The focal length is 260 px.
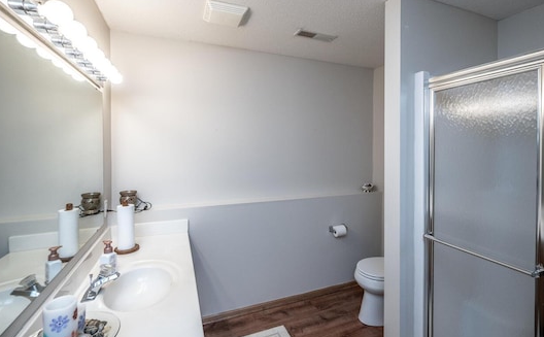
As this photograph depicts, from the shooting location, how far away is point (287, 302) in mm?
2396

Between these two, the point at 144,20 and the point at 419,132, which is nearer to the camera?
the point at 419,132

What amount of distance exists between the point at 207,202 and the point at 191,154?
1.43 feet

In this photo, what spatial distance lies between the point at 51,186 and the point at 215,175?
1.28m

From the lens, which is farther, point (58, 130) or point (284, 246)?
point (284, 246)

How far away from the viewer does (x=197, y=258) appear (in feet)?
7.03

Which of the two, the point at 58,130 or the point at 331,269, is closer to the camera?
the point at 58,130

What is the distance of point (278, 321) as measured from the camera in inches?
85.1

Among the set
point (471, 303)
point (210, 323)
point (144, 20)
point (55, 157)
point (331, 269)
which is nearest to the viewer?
point (55, 157)

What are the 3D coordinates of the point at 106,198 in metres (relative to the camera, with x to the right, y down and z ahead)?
(-1.13, 0.21, 1.83)

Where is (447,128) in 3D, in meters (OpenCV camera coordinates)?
(0.97, -0.22, 1.35)

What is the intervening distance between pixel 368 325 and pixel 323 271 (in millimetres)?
600

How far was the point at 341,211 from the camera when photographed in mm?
2570

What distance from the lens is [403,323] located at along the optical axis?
4.69 feet

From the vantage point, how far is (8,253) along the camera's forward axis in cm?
81

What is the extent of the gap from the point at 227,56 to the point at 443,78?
168 cm

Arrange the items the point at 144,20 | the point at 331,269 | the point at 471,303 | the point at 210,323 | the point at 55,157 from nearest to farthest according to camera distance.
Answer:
the point at 55,157
the point at 471,303
the point at 144,20
the point at 210,323
the point at 331,269

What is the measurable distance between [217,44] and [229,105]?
514 mm

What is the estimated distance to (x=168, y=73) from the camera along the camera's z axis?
211 cm

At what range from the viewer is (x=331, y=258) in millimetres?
2560

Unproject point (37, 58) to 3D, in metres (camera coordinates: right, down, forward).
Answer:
(-0.83, -0.39, 0.96)

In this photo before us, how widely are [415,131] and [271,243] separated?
5.00 ft

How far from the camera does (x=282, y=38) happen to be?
2.07 metres
